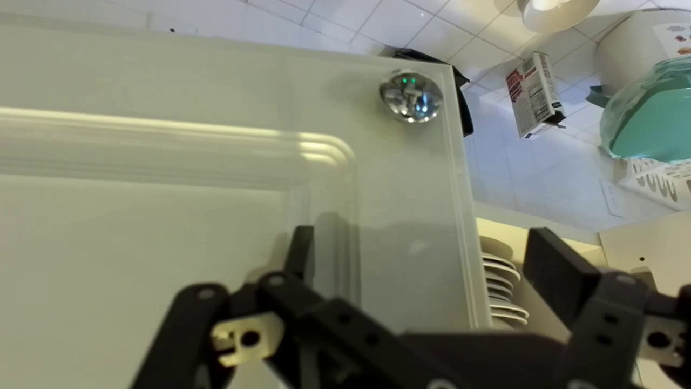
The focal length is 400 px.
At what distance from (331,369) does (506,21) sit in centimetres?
85.9

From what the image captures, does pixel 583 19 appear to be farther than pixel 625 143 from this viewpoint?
No

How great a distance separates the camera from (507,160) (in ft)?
3.244

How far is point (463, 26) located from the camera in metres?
0.804

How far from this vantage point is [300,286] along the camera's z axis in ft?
0.370

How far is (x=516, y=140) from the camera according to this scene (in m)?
1.038

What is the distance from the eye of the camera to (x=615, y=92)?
80.8 centimetres

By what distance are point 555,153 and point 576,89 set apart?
192 millimetres

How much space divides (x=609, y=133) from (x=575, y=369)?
85.7 cm

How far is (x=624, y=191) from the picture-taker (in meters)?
1.215

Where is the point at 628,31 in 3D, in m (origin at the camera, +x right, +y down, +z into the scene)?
(0.555, -0.323, 0.781)

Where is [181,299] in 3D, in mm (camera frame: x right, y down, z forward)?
(-44, 28, 105)

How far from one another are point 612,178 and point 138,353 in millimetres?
1390

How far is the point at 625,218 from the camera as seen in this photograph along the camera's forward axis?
3.829 ft

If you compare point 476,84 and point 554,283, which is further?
point 476,84

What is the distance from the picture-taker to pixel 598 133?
3.850 ft

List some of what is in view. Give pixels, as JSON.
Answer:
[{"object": "shiny round knob", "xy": [411, 96]}, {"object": "cupboard door", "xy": [388, 206]}]

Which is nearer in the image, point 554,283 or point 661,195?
point 554,283
